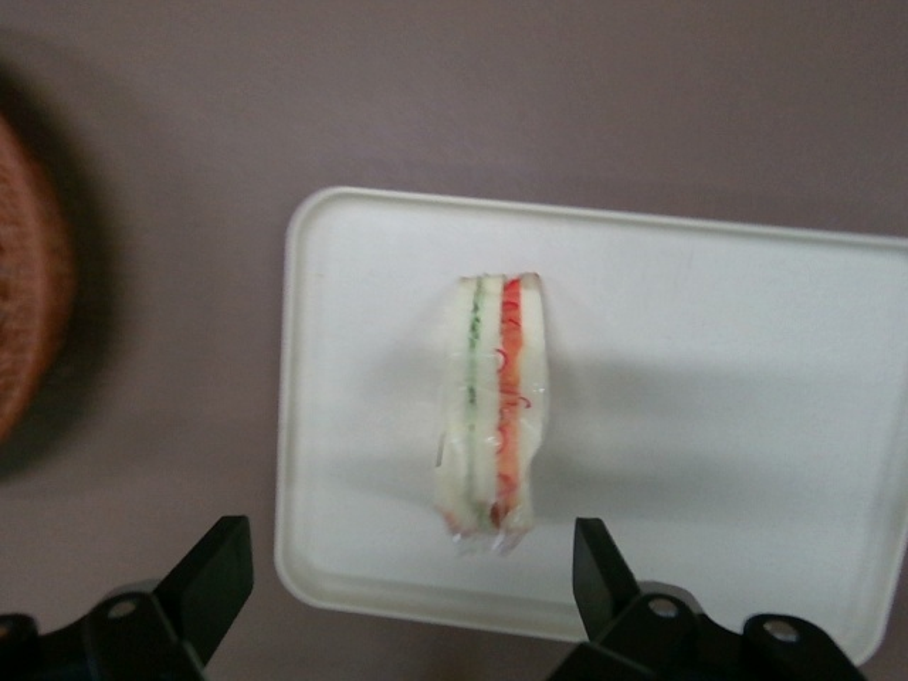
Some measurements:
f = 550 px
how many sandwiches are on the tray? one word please one
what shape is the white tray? it's a rectangle with rounded corners.
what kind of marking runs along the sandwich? it has lengthwise stripes of white, green and red-orange.
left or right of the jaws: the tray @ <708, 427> right
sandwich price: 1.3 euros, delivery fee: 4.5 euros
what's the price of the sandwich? 1.3 euros
